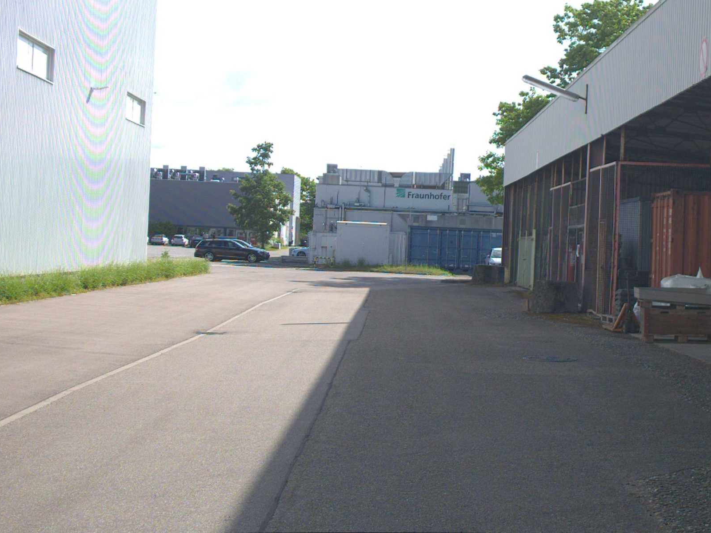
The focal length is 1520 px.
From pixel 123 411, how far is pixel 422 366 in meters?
5.93

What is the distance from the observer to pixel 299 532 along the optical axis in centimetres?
803

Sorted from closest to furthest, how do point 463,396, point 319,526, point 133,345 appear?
point 319,526
point 463,396
point 133,345

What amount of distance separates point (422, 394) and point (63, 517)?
7.28 metres

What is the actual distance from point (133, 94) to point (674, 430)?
4344 cm

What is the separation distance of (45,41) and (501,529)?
35.4 m

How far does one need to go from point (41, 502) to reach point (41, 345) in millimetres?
12001

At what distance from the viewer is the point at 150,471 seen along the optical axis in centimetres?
1011

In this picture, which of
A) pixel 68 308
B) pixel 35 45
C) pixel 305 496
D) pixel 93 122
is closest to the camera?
pixel 305 496

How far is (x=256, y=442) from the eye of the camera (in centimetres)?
1176

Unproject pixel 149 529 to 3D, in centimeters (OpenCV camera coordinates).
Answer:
(-108, 138, 803)

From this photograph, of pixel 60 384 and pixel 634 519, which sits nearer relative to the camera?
pixel 634 519

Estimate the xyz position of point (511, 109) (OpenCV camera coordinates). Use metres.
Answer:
(7.30, -7.30, 71.32)

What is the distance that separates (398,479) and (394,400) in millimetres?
4706

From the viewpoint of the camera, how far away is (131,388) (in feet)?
51.5

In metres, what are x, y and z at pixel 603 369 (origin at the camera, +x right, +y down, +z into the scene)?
(3.10, 1.28, 19.00)

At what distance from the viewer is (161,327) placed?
86.3 feet

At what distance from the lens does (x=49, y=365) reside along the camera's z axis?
58.3ft

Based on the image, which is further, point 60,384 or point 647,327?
point 647,327

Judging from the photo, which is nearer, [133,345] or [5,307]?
[133,345]

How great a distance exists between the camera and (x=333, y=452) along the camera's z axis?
11187 mm

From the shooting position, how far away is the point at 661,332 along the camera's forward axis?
24.1 metres

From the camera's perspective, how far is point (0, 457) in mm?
10758
